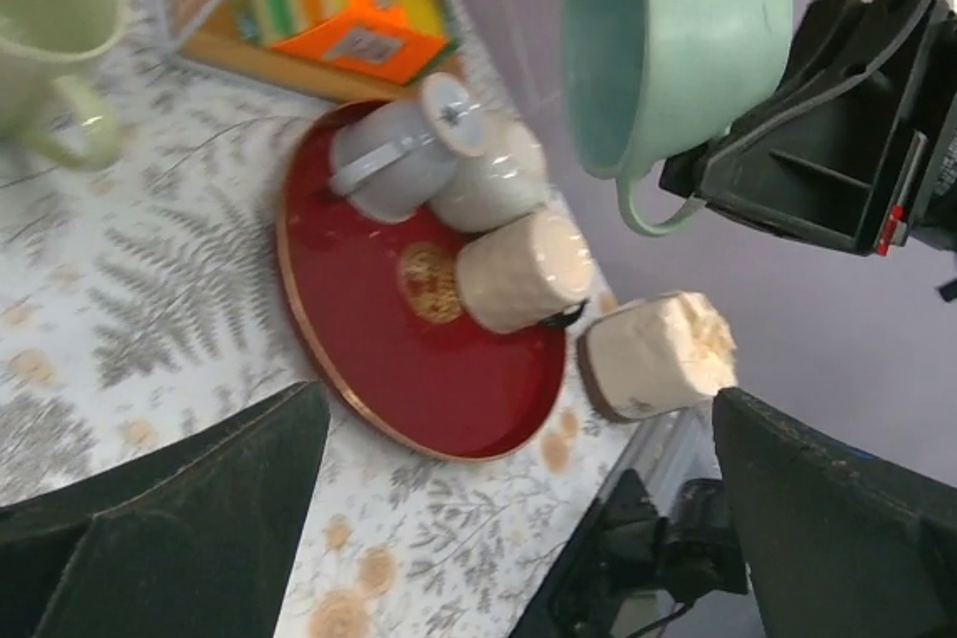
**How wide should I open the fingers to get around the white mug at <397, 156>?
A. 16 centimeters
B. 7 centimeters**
B.

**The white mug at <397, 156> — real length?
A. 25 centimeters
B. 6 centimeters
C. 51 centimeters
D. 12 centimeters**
D.

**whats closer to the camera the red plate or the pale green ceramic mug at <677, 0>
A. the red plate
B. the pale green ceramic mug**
B.

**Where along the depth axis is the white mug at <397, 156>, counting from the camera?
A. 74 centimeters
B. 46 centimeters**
B.

